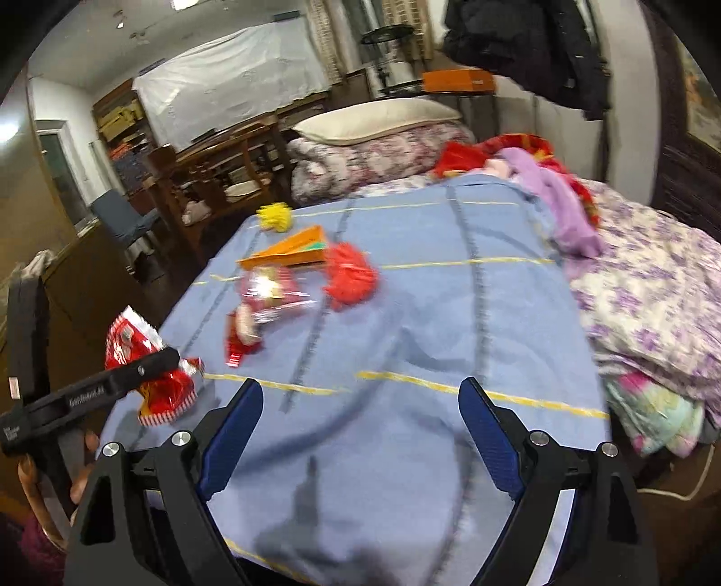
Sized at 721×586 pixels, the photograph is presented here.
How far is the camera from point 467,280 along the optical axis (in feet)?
0.802

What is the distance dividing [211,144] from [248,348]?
1.556m

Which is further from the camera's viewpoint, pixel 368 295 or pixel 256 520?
pixel 368 295

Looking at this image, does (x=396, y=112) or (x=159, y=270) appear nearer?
(x=396, y=112)

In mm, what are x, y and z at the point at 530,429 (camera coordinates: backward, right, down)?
(-138, 105, 76)

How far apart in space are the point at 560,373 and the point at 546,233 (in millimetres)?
316

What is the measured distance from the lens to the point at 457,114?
1.048 meters

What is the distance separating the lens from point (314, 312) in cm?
26.4

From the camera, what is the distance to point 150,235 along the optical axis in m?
1.612

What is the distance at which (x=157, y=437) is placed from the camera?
0.192m

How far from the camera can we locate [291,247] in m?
0.345

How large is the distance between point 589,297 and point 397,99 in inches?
45.63

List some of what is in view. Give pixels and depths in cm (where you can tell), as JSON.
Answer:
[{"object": "clear packet", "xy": [271, 289]}, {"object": "red tuft", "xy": [352, 275], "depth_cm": 25.0}, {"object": "bag", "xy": [131, 343], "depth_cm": 17.0}]

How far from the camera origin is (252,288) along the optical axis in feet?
0.817

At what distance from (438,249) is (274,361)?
0.203 meters

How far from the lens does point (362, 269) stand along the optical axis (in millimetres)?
252

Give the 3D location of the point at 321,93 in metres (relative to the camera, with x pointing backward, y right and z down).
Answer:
(-2.429, -0.459, -2.428)

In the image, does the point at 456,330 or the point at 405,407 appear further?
the point at 456,330
